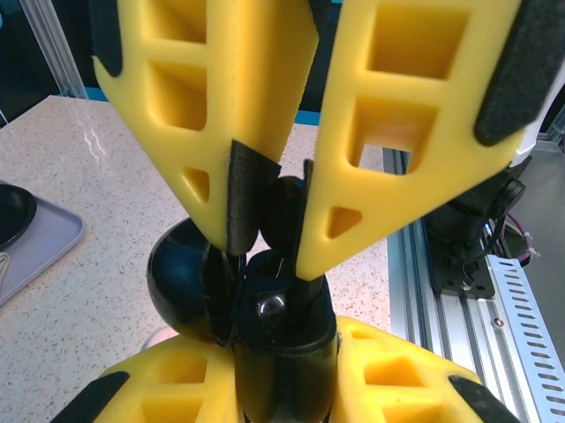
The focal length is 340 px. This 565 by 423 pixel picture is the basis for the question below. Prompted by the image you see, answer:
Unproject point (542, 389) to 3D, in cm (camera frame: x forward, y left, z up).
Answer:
(33.0, -25.2, -17.4)

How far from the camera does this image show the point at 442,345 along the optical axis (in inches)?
14.25

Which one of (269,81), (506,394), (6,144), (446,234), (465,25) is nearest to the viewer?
(465,25)

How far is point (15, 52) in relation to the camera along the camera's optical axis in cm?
64.4

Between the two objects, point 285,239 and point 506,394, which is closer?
point 285,239

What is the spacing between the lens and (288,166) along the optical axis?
1.873ft

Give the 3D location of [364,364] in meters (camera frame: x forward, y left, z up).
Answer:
(0.064, -0.015, -0.029)

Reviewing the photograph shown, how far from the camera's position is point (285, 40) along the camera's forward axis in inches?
2.57

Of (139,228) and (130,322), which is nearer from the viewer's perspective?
(130,322)

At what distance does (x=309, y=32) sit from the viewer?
79 millimetres

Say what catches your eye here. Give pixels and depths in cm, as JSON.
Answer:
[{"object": "purple-grey tray", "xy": [40, 242], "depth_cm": 43.8}, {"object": "small black earbud", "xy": [282, 210], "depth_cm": 6.9}, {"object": "black round charging case", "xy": [284, 374], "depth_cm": 5.6}]

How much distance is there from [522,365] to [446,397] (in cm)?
38.5

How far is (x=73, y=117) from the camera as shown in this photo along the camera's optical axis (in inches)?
26.23

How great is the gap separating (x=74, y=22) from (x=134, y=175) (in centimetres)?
39.7

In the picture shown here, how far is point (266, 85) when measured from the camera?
0.06 meters

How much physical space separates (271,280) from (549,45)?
2.19 inches

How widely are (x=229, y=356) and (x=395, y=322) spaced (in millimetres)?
354

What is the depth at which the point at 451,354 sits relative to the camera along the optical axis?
353 millimetres
